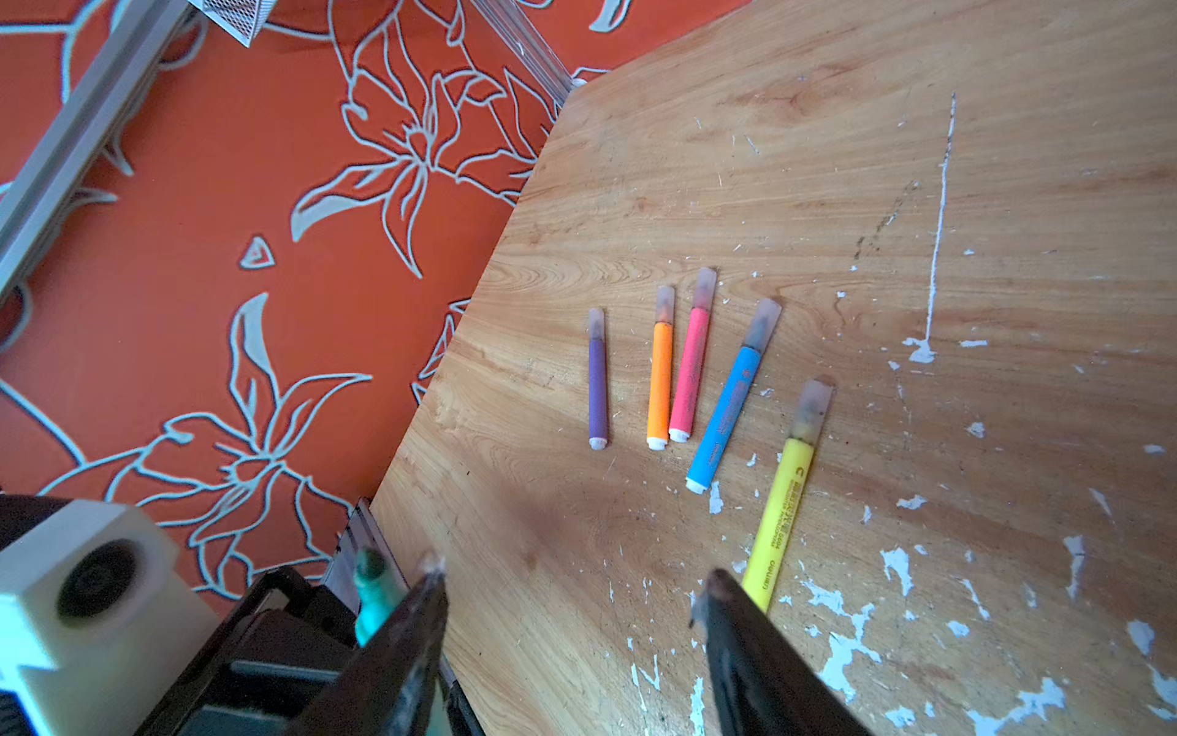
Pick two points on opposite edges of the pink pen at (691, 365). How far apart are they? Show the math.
Real size ≈ 13.5 cm
Edges: (678, 441), (708, 268)
Size in the image = √((708 - 678)² + (441 - 268)²) = 176 px
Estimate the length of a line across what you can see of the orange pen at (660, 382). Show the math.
Real size ≈ 13.4 cm
Edges: (657, 450), (665, 285)
Size in the image = √((665 - 657)² + (450 - 285)²) = 165 px
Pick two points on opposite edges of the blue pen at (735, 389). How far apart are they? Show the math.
Real size ≈ 13.5 cm
Edges: (694, 491), (772, 300)
Size in the image = √((772 - 694)² + (491 - 300)²) = 206 px
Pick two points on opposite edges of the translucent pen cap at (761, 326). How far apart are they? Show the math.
Real size ≈ 3.5 cm
Edges: (752, 348), (773, 299)
Size in the image = √((773 - 752)² + (348 - 299)²) = 53 px
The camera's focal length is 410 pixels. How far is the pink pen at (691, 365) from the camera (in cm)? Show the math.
Distance from the camera = focal length × real size / size in the image = 410 × 13.5 / 176 = 31.4 cm
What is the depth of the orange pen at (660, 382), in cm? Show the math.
Distance from the camera = focal length × real size / size in the image = 410 × 13.4 / 165 = 33.3 cm
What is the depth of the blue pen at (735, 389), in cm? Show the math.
Distance from the camera = focal length × real size / size in the image = 410 × 13.5 / 206 = 26.9 cm
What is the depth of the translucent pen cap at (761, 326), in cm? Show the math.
Distance from the camera = focal length × real size / size in the image = 410 × 3.5 / 53 = 27.1 cm
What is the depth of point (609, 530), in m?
0.316
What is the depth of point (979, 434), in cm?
19.8
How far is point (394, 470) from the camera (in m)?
0.598
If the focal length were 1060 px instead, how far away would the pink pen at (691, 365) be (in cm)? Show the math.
Distance from the camera = focal length × real size / size in the image = 1060 × 13.5 / 176 = 81.3 cm
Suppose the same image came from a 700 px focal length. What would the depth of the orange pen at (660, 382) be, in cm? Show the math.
Distance from the camera = focal length × real size / size in the image = 700 × 13.4 / 165 = 56.8 cm
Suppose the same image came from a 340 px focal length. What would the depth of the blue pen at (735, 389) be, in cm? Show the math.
Distance from the camera = focal length × real size / size in the image = 340 × 13.5 / 206 = 22.3 cm
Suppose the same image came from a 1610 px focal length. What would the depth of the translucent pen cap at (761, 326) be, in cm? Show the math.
Distance from the camera = focal length × real size / size in the image = 1610 × 3.5 / 53 = 106.3 cm
